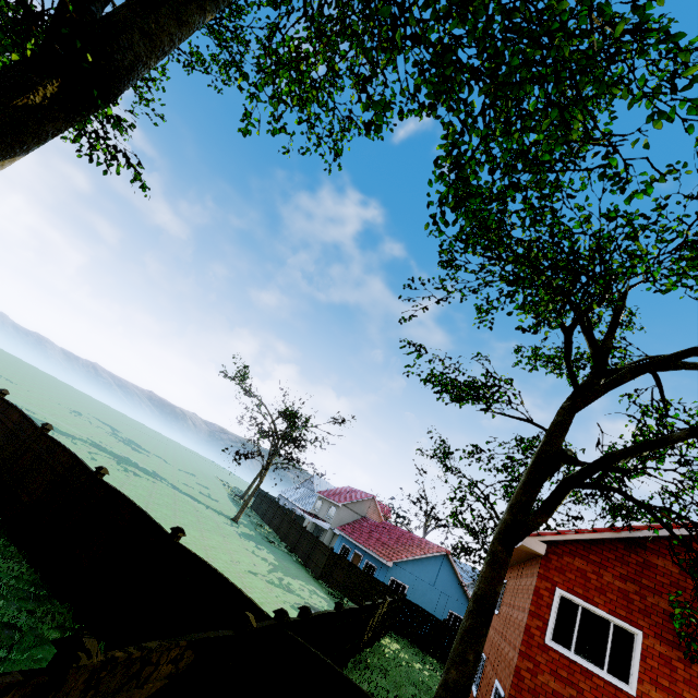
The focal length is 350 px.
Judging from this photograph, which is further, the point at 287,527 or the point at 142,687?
the point at 287,527

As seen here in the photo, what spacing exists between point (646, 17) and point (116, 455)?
3747 centimetres

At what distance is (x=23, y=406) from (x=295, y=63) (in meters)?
32.9

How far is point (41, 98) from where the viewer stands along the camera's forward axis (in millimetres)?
4078

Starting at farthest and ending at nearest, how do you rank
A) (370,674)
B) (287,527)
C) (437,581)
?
1. (287,527)
2. (437,581)
3. (370,674)

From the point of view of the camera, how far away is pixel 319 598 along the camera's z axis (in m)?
22.3

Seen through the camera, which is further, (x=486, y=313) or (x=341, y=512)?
(x=341, y=512)

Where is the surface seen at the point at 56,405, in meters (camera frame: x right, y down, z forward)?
(-33.67, 6.46, 40.12)

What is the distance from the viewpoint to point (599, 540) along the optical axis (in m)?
10.3

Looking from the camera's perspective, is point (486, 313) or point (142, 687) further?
point (486, 313)

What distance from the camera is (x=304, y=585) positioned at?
23.5 metres

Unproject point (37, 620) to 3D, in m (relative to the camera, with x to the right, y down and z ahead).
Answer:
(-6.12, 5.33, 6.86)

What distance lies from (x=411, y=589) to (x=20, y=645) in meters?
30.1

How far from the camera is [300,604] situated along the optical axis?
1862 centimetres

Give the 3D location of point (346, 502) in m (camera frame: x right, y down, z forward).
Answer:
(-0.37, 20.58, 46.88)

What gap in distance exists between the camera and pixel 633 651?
8.93 m

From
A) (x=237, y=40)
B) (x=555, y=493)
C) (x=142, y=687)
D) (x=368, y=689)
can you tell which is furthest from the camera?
(x=237, y=40)

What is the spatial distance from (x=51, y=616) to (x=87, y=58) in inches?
404

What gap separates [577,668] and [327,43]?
1786 cm

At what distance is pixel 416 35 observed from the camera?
2.89 metres

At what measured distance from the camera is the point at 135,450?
41.3m

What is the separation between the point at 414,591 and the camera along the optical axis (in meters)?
29.8

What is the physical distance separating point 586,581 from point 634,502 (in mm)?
3622
